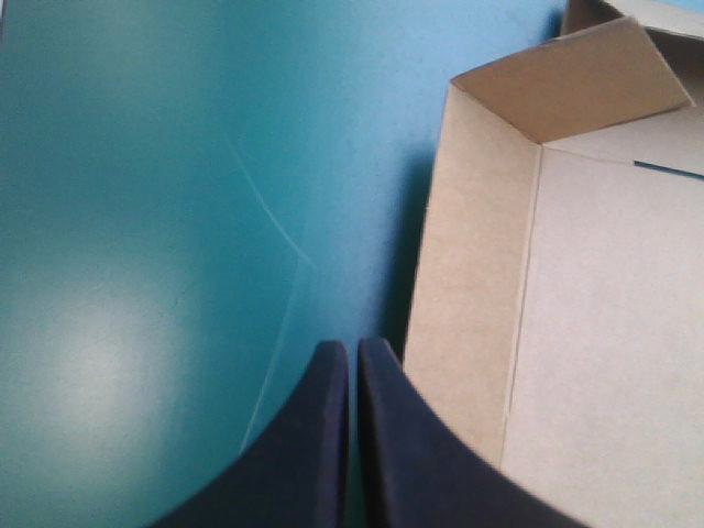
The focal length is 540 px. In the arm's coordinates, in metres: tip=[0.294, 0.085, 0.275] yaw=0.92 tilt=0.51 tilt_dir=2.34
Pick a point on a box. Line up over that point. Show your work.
Box: pixel (556, 340)
Where the gripper would land: (323, 337)
Offset right in the picture ≈ 0.142 m
Offset up in the picture ≈ -0.005 m
Picture right, in the arm's axes = (cos(yaw), sin(yaw)) = (cos(0.92), sin(0.92)) = (0.606, 0.796)
Picture up, in the arm's axes = (-sin(yaw), cos(yaw)) = (-0.796, 0.606)
Move = offset right * picture right + offset up * picture up = 0.142 * (0.606, 0.796) + (-0.005) * (-0.796, 0.606) = (0.090, 0.110) m
Goal = tip + move = (0.294, 0.085) + (0.090, 0.110) = (0.384, 0.195) m
Length of the move = sqrt(0.090^2 + 0.110^2) = 0.142 m
Lined up before moving (within 0.02 m)? 0.142 >= 0.02, so no
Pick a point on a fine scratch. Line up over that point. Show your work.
Fine scratch: pixel (294, 246)
Where the gripper would land: (323, 337)
Offset right in the picture ≈ -0.016 m
Offset up in the picture ≈ 0.054 m
Picture right, in the arm's axes = (cos(yaw), sin(yaw)) = (cos(0.92), sin(0.92)) = (0.606, 0.796)
Picture up, in the arm's axes = (-sin(yaw), cos(yaw)) = (-0.796, 0.606)
Move = offset right * picture right + offset up * picture up = -0.016 * (0.606, 0.796) + 0.054 * (-0.796, 0.606) = (-0.053, 0.020) m
Goal = tip + move = (0.294, 0.085) + (-0.053, 0.020) = (0.241, 0.105) m
Length of the move = sqrt((-0.053)^2 + 0.020^2) = 0.057 m
Lined up before moving (within 0.02 m)? 0.057 >= 0.02, so no
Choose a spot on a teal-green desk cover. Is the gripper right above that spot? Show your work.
Teal-green desk cover: pixel (216, 164)
Where the gripper would land: (323, 337)
Offset right in the picture ≈ -0.063 m
Offset up in the picture ≈ 0.106 m
Picture right, in the arm's axes = (cos(yaw), sin(yaw)) = (cos(0.92), sin(0.92)) = (0.606, 0.796)
Picture up, in the arm's axes = (-sin(yaw), cos(yaw)) = (-0.796, 0.606)
Move = offset right * picture right + offset up * picture up = -0.063 * (0.606, 0.796) + 0.106 * (-0.796, 0.606) = (-0.123, 0.014) m
Goal = tip + move = (0.294, 0.085) + (-0.123, 0.014) = (0.171, 0.099) m
Length of the move = sqrt((-0.123)^2 + 0.014^2) = 0.124 m
Lined up (within 0.02 m)? 0.124 >= 0.02, so no
